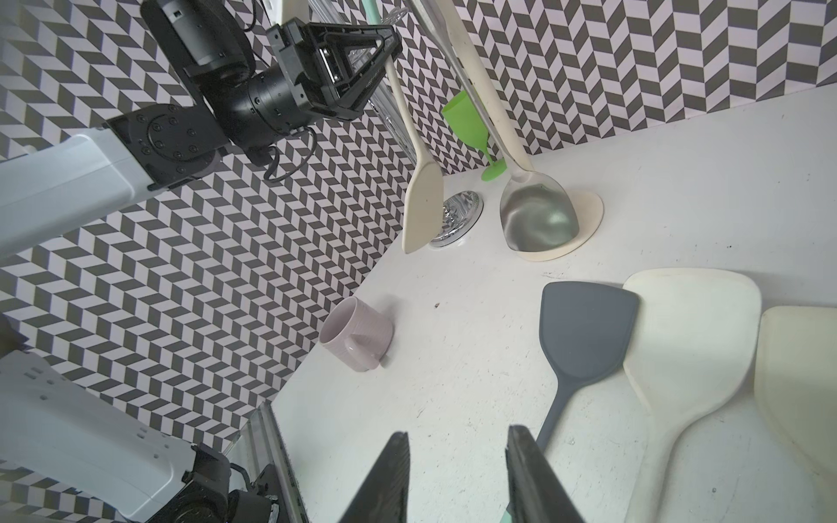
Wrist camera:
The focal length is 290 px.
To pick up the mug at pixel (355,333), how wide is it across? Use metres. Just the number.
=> 0.125
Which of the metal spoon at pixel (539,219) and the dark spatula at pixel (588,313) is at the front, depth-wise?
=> dark spatula
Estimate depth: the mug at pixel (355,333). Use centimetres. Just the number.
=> 46.4
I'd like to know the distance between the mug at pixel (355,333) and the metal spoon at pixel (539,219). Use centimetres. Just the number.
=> 31.4
